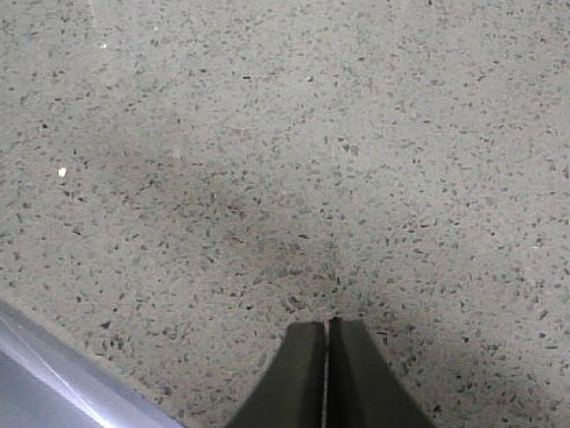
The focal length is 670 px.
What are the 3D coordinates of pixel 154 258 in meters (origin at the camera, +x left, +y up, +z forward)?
(0.046, -0.016, 0.243)

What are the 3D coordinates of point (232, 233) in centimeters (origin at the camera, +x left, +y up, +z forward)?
(1.9, -0.7, 24.7)

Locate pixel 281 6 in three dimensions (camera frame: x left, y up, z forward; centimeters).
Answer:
(0.1, 9.4, 30.5)

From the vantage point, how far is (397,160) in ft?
0.86

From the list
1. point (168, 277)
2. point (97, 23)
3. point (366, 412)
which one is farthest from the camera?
point (97, 23)

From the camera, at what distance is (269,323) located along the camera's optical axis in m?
0.23

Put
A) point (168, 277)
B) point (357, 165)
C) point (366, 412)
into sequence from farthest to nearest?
point (357, 165)
point (168, 277)
point (366, 412)

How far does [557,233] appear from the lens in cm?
24.3

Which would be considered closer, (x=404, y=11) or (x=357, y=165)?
(x=357, y=165)

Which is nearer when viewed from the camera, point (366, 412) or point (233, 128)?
point (366, 412)

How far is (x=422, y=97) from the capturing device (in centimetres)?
27.8

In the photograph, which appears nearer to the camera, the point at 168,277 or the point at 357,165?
the point at 168,277

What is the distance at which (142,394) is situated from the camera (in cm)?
22.0

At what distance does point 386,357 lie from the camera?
22.1 cm

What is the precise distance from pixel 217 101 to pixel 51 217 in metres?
0.08

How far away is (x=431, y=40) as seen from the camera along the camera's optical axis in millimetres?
295

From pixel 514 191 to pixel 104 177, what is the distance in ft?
0.52

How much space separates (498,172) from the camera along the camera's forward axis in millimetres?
258

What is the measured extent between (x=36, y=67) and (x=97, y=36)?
29mm

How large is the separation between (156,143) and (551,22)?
0.604ft

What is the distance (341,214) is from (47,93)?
0.433 ft

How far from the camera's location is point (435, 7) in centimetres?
30.5
